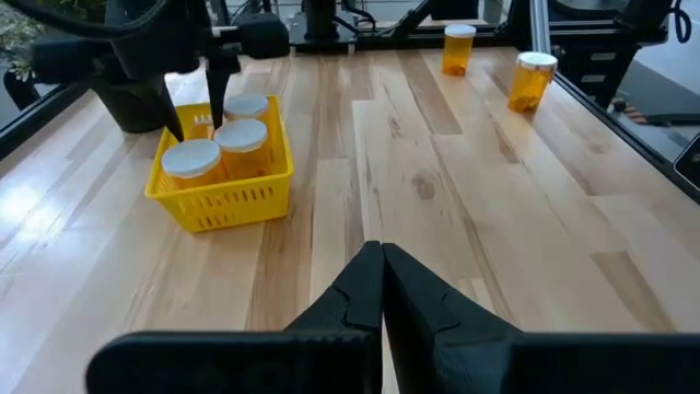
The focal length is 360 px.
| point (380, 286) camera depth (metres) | 0.076 |
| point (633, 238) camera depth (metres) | 0.297 |
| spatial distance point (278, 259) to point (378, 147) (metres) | 0.188 |
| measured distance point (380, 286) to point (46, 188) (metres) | 0.433 |
